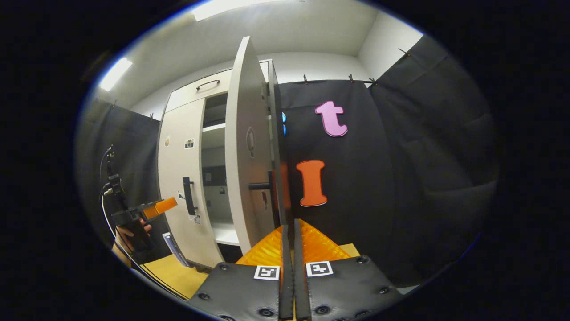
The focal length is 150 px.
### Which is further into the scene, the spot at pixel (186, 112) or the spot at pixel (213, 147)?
spot at pixel (213, 147)

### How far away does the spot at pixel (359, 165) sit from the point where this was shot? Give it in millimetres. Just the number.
387

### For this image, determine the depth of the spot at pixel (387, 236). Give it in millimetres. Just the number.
340

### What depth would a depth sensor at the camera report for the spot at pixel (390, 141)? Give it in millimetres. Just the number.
369

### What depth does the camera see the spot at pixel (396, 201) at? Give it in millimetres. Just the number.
344

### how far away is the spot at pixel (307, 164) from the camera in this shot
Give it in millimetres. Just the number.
405

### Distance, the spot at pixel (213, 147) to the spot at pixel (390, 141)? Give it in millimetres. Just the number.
528

